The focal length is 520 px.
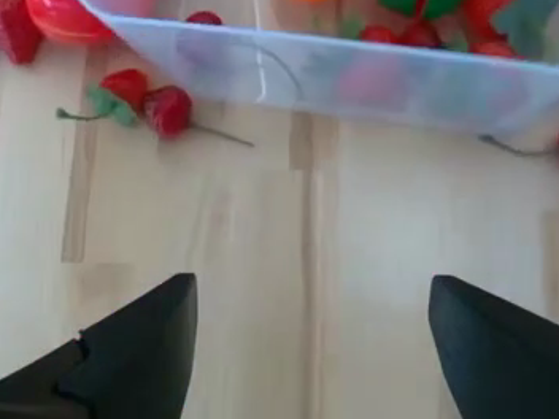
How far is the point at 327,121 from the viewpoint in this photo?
243mm

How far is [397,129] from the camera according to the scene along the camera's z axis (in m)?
0.239

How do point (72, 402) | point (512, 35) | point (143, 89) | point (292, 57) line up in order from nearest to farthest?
1. point (72, 402)
2. point (292, 57)
3. point (512, 35)
4. point (143, 89)

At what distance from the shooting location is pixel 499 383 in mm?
80

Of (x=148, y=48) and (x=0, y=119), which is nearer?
(x=148, y=48)

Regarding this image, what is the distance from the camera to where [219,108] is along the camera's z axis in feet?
0.820

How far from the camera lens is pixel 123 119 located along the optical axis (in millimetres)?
248

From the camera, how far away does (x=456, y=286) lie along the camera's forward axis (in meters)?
0.099

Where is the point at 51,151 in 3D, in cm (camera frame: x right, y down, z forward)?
(-11.5, -2.9, 25.5)

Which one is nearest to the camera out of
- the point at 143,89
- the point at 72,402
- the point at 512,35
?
the point at 72,402

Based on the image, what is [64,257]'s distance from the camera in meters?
0.244

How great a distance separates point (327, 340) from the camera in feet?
0.739

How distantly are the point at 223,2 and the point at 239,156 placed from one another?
82 millimetres

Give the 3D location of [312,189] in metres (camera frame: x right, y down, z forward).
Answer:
(0.015, -0.009, 0.238)

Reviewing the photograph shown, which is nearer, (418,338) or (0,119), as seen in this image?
(418,338)

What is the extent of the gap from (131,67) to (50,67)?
0.044 meters

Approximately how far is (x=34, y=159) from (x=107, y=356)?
0.217m

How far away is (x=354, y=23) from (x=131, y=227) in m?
0.146

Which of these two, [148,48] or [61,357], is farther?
[148,48]

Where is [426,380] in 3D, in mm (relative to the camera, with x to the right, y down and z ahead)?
(62, 72, 218)

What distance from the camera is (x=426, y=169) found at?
0.234m

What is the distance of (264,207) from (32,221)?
11.5 centimetres

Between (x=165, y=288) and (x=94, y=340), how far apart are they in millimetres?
24
